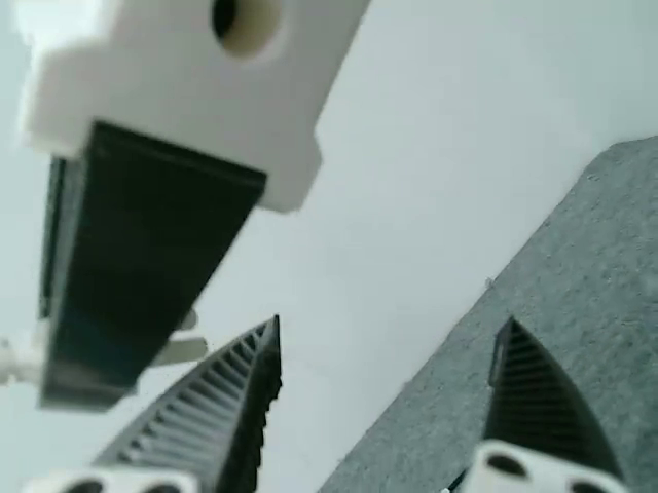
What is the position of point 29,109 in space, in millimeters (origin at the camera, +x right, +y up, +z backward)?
(-30, 14, -47)

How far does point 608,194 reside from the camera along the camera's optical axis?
0.619m

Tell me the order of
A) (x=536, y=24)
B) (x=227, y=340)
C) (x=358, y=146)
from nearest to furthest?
(x=227, y=340), (x=358, y=146), (x=536, y=24)

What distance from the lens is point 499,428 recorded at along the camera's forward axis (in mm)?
90

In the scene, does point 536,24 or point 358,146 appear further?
point 536,24

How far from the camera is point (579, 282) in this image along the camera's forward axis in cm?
50.9

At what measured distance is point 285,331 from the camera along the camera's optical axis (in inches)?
21.21

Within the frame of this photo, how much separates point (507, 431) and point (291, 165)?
0.219 ft

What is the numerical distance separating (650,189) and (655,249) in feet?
0.425

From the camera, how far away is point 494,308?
1.925ft

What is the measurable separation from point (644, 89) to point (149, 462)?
90.6 centimetres

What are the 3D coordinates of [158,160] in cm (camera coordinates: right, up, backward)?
(-1.9, 1.0, -5.3)

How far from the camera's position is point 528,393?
98 millimetres

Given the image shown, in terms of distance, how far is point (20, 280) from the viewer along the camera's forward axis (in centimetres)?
44.5

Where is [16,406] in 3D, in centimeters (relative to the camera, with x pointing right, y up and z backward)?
(-29.2, -15.0, -43.7)

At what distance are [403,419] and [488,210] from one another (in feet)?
1.027

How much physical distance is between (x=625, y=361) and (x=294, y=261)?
0.339 meters

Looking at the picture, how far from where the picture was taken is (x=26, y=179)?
17.43 inches

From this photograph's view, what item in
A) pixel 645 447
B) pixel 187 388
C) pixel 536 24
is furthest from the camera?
pixel 536 24

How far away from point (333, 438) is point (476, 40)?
1.890 feet

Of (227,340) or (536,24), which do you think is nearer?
(227,340)

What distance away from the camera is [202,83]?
5.2 cm
